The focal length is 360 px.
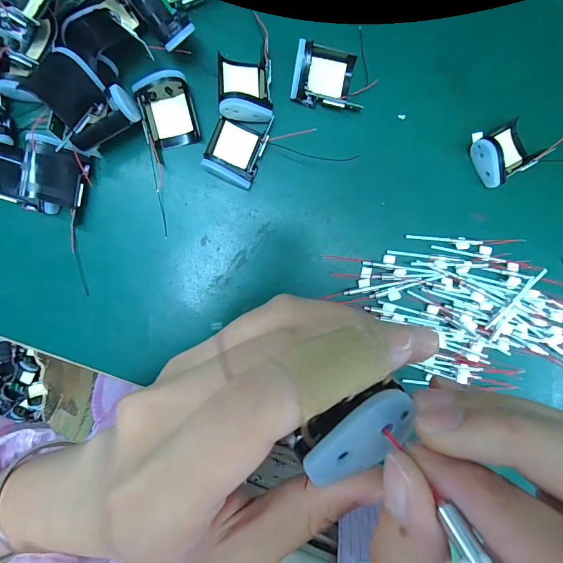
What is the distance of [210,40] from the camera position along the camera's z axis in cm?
24.9

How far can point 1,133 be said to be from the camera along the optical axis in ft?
0.756

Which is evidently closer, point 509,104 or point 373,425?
point 373,425

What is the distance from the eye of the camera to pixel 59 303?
25.2 cm

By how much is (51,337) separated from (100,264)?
0.200ft

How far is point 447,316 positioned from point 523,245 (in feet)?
0.265

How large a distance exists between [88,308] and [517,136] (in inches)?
13.33

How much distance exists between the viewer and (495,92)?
10.50 inches

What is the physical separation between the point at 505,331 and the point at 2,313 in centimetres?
36.7

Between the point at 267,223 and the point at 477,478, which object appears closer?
the point at 477,478

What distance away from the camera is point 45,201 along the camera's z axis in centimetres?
23.5

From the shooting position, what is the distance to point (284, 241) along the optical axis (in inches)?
10.49

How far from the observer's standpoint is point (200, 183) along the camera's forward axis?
0.256m

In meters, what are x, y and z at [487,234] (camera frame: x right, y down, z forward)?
(0.159, -0.036, 0.275)

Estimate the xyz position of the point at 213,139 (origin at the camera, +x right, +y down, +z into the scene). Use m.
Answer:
(-0.047, -0.098, 0.245)

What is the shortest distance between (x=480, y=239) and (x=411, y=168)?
7.7 centimetres

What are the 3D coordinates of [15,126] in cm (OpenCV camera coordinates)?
(-17.8, -10.4, 23.8)

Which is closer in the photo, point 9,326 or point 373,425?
point 373,425

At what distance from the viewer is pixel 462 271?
272mm

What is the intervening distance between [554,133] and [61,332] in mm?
382

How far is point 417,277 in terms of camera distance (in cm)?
27.1
